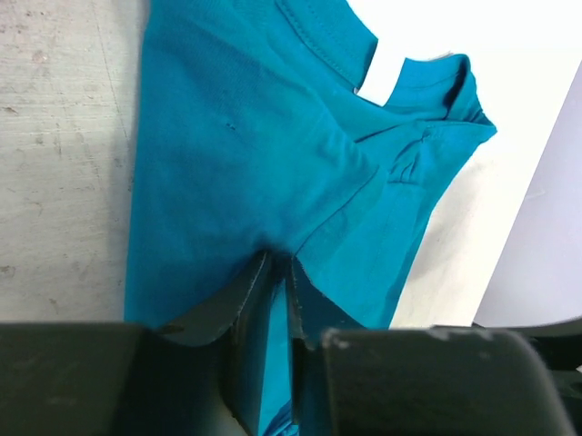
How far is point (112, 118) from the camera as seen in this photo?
0.308 ft

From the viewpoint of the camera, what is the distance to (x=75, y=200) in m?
0.09

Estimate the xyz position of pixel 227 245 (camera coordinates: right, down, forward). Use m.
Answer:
(-0.022, 0.009, 0.133)

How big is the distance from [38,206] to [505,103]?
1.159ft

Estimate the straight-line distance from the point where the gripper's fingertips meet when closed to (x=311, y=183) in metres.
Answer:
0.04

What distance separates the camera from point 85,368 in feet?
0.10

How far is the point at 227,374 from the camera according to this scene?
0.207 feet

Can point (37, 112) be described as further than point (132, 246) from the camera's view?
No

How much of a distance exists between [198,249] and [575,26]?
0.48 meters

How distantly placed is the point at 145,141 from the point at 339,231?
10.6 centimetres

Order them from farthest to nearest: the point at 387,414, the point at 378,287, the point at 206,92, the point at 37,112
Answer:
the point at 378,287
the point at 206,92
the point at 37,112
the point at 387,414

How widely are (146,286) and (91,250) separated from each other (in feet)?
0.07

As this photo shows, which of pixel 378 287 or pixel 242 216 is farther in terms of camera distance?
pixel 378 287

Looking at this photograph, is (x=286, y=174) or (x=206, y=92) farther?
(x=286, y=174)

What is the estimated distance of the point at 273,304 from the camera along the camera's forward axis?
0.16m

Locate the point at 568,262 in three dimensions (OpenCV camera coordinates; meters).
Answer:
(0.458, 0.068, 0.567)

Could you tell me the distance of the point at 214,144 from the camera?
115 mm

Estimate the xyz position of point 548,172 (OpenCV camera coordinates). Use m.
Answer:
(0.417, -0.077, 0.557)

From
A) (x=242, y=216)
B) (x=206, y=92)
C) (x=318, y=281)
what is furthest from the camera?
(x=318, y=281)

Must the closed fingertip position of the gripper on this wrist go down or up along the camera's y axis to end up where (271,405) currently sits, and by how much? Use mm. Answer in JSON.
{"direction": "down", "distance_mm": 82}

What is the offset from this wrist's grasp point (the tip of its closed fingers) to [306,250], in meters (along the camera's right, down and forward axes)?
(0.014, -0.003, 0.017)

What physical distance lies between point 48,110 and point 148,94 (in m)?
0.02

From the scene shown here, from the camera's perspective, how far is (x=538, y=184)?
22.47 inches

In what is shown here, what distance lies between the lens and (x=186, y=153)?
109mm

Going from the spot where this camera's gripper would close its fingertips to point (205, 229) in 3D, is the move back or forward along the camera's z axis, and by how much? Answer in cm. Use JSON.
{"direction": "back", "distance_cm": 2.5}

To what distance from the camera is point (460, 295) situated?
47.3 cm

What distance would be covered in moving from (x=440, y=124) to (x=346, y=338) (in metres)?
0.21
